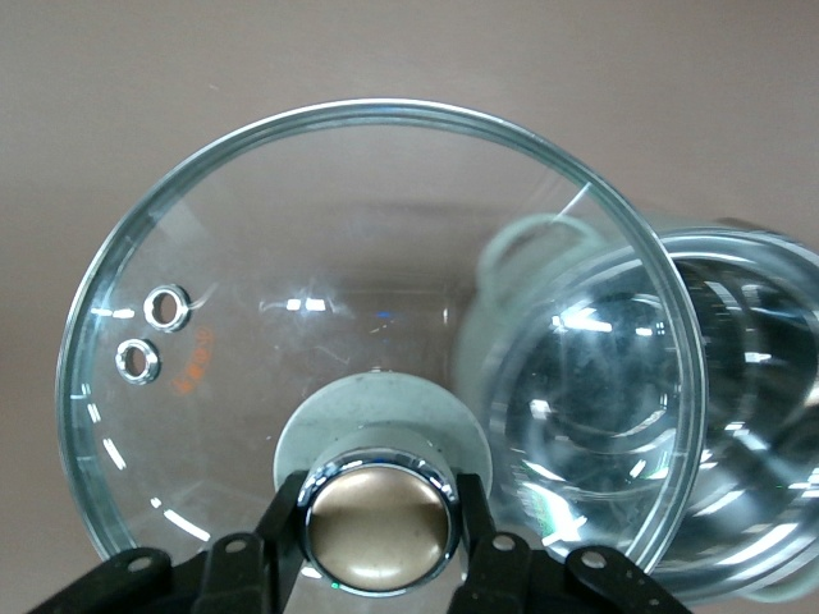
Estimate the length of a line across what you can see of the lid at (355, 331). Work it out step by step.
Real span ≈ 23.1 cm
Endpoints: (66, 327), (696, 336)
Span in the image = √((696 − 66)² + (336 − 327)²) = 630 px
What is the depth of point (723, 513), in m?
0.338
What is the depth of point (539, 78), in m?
0.364
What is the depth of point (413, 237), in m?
0.373
